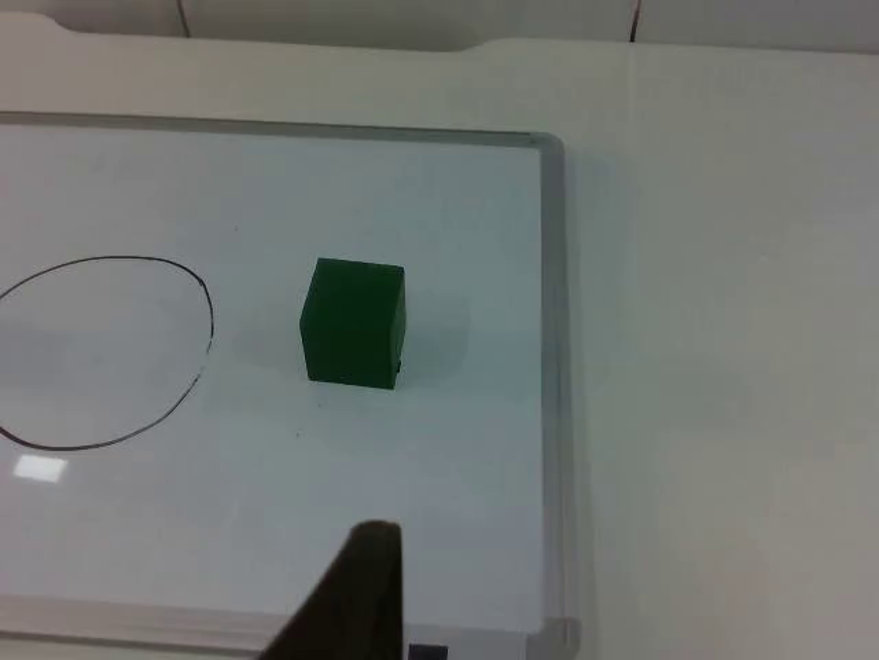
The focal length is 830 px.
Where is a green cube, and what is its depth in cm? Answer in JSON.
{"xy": [353, 323], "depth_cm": 43.5}
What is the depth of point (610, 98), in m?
0.655
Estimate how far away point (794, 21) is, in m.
0.700
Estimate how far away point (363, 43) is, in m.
0.757
